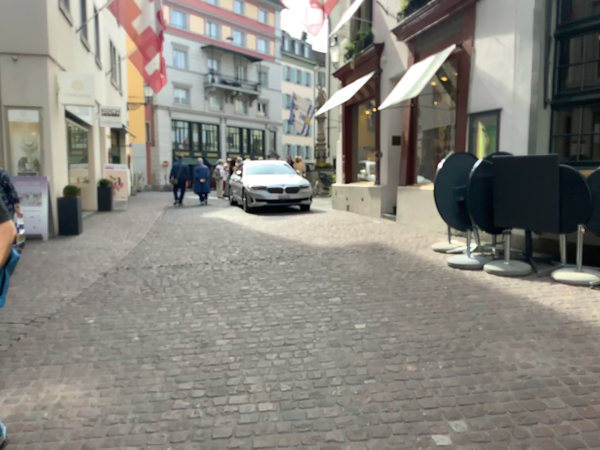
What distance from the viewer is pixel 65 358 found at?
3389 millimetres

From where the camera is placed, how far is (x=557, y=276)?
4836 mm

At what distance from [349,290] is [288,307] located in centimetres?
72

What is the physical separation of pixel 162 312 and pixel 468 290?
109 inches

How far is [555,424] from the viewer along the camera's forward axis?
7.56 feet

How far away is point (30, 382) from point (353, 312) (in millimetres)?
2374

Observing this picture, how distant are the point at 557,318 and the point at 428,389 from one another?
5.11 ft

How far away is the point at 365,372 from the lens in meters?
2.94

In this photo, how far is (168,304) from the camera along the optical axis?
459 cm

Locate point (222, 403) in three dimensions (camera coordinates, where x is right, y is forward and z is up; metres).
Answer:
(-0.39, 2.68, -0.96)

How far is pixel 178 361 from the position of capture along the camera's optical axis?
3.27 metres

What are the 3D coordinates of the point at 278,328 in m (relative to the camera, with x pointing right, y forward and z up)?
(-0.12, 3.81, -0.79)

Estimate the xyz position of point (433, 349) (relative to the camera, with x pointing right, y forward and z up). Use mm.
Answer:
(901, 3225, -806)

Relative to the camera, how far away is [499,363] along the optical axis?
2.96m

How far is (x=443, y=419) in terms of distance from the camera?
7.84 ft

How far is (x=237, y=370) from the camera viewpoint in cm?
307
